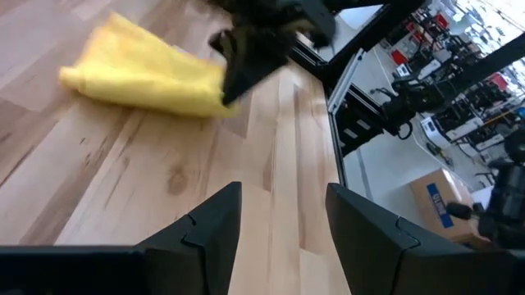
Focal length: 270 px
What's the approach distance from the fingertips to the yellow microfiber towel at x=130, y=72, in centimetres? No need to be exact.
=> Still 17 centimetres.
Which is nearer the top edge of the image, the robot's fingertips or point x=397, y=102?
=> Point x=397, y=102 is closer to the top edge than the robot's fingertips.
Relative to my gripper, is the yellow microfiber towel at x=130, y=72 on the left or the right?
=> Left, I think.
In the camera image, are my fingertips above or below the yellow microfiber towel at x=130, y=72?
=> The fingertips appear below the yellow microfiber towel at x=130, y=72 in the camera image.
